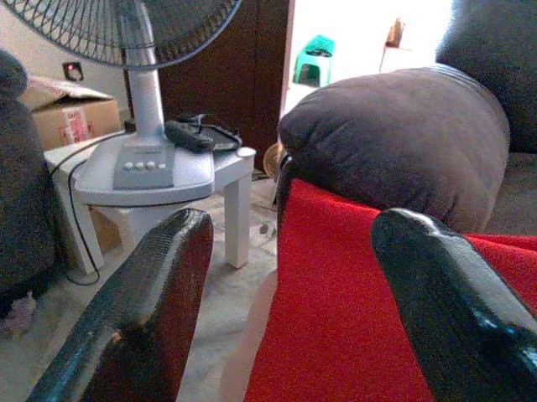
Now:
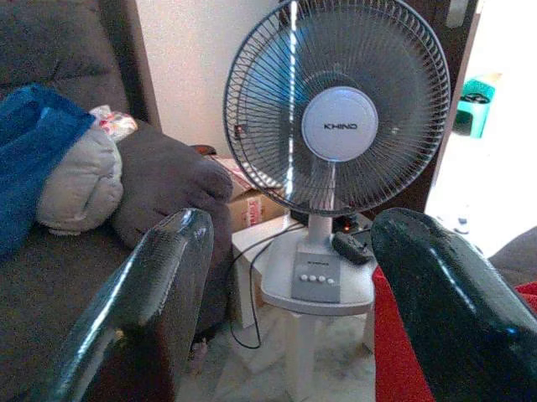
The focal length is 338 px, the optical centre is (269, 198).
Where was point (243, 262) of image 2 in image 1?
[60, 176]
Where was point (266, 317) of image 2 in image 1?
[115, 259]
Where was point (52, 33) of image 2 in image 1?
out of view
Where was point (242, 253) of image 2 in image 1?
[59, 166]
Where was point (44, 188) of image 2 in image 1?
out of view
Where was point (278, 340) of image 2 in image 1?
hidden
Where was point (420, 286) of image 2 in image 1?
on the gripper
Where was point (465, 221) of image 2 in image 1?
hidden
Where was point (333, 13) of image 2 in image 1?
out of view
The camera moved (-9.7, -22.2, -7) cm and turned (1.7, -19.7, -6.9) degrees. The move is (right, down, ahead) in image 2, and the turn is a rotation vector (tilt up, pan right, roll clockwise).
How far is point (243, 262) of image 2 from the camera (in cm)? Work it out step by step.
In image 1: (60, 176)
Lens distortion: small
Without the rotation = (60, 176) rotated by (-1.7, 19.7, 6.9) degrees = (200, 173)
Parallax in y = 173 − 262 = -89 px
Pixels from centre = 173 − 198 = -25 px
Depth = (focal length × move down − pixels from centre × move ahead) / parallax = (338 × (-22.2) − (-25) × (-7)) / (-89) = (-7503.6 − 175) / (-89) = -7678.6 / (-89) = 86.3 cm
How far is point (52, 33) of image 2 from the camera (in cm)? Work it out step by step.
In image 1: out of view, so can't triangulate
Estimated depth ≈ 94.7 cm
